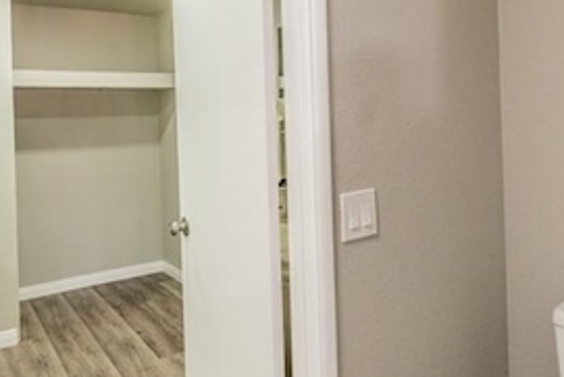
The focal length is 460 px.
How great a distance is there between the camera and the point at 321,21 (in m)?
1.11

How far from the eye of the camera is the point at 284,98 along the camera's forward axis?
123 centimetres

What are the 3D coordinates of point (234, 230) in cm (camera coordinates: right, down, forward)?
(-16, 11, 142)

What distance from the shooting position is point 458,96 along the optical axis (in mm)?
1503

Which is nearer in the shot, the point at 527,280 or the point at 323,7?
the point at 323,7

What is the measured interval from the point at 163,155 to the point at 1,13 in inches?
73.3

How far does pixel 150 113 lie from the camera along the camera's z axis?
3.91 m

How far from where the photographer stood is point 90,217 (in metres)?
3.74

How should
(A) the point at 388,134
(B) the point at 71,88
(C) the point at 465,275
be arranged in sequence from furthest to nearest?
(B) the point at 71,88 > (C) the point at 465,275 > (A) the point at 388,134

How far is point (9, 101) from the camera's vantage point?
97.6 inches

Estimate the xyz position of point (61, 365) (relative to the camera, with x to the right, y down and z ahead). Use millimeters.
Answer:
(-1230, 927, 2592)

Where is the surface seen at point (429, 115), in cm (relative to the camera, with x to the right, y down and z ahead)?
(43, -24, 142)

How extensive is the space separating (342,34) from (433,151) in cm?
49

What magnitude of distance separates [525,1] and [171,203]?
314 centimetres

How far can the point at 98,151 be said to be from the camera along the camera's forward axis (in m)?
3.69

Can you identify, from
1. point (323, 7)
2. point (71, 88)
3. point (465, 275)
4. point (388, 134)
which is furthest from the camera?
point (71, 88)

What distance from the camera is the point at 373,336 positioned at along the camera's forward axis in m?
1.38

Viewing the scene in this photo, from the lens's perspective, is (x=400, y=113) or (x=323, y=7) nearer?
(x=323, y=7)

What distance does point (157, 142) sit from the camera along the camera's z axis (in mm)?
3992

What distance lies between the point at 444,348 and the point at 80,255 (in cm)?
304

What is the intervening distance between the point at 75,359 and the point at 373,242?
2096mm

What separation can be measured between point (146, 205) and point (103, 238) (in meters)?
0.45

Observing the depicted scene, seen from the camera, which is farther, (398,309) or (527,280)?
(527,280)
